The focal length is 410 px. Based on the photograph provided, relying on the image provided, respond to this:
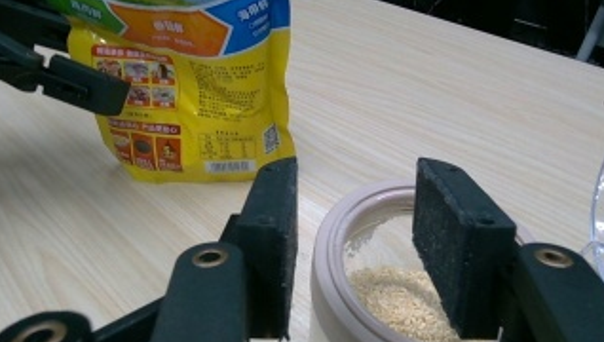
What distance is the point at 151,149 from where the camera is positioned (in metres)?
0.280

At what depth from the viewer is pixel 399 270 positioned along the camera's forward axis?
0.583ft

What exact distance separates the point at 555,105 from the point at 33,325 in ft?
1.465

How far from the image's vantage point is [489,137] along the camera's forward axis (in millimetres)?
347

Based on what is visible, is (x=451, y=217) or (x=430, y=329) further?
(x=430, y=329)

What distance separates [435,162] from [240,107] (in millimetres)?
169

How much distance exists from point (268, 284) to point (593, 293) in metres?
0.052

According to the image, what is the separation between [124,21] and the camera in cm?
23.1

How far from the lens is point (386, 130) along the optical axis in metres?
0.354

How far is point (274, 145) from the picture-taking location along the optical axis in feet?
0.918

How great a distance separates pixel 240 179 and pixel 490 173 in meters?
0.190

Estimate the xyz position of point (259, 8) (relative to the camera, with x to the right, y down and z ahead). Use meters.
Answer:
(-0.022, -0.087, 0.219)

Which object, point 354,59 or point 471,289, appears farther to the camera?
point 354,59

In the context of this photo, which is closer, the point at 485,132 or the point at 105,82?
the point at 105,82

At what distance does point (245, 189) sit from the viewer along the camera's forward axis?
295mm

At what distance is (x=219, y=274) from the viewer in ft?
0.217

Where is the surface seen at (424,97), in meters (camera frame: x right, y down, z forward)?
(0.120, -0.071, 0.396)
